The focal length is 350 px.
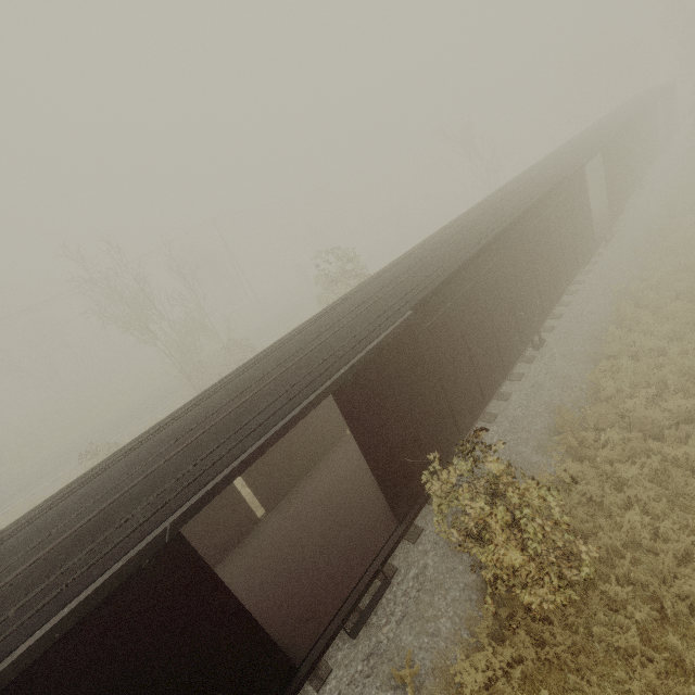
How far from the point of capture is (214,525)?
7883 mm

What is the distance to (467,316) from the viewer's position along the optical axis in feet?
27.7

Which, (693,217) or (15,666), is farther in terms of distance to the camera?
(693,217)

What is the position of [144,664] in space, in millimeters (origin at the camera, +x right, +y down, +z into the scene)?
(-2327, 3637, 3992)

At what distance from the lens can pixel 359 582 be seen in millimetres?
6215

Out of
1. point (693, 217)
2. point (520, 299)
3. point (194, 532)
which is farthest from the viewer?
point (693, 217)

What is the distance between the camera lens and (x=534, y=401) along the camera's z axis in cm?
1038

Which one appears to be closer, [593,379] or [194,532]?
[194,532]

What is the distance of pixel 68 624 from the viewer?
11.2 ft

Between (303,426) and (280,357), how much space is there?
10.5ft

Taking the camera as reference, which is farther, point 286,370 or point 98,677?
point 286,370

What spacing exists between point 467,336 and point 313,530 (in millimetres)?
5722

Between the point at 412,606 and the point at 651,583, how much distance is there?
423 cm

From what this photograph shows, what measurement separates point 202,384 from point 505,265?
20163 mm

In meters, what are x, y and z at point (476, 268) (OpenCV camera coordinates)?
(3.19, -1.95, 8.60)

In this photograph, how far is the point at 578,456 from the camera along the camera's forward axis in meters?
8.76

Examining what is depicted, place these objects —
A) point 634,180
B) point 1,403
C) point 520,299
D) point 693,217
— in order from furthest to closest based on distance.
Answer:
point 1,403, point 634,180, point 693,217, point 520,299

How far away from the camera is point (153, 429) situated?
6.57 m

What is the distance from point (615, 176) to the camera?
1695 centimetres

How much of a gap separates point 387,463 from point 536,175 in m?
13.4

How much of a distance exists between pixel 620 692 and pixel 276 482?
282 inches

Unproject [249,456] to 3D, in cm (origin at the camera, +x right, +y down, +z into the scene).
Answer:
(-131, 146, 464)

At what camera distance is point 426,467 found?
740 cm
